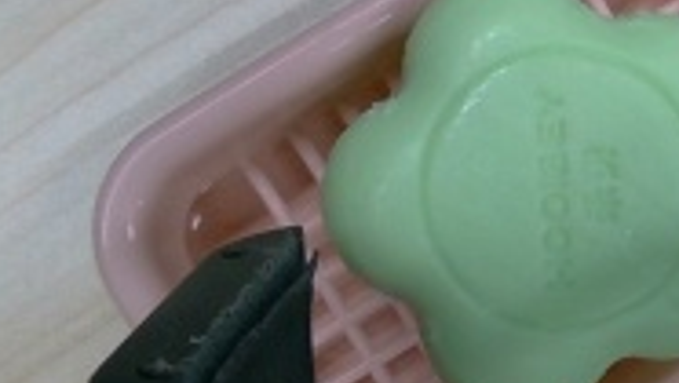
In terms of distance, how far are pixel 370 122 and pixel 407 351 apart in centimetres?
5.1

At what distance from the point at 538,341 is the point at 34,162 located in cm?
11.0

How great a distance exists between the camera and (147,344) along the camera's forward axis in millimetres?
75

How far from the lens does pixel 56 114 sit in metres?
0.169

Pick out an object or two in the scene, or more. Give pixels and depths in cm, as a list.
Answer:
- pink slotted soap dish [133, 206]: 13.5 cm
- green flower-shaped soap [542, 184]: 10.4 cm

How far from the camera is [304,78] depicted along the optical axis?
133 millimetres

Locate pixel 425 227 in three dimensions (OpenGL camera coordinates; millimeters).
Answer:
(12, -5, -107)

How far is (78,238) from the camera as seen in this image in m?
0.167

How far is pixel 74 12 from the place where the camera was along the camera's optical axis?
170 millimetres

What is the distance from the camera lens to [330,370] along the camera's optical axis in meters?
0.147

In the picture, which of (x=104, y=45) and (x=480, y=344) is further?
(x=104, y=45)

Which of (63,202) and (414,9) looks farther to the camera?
(63,202)

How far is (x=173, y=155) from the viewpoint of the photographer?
0.135 m

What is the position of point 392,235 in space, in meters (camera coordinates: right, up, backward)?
(0.007, -0.006, -0.108)

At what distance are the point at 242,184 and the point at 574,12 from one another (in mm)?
65

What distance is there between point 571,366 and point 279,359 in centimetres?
4.3

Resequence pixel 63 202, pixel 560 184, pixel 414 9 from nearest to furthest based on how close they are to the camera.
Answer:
pixel 560 184
pixel 414 9
pixel 63 202

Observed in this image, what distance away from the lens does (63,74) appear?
16.9cm
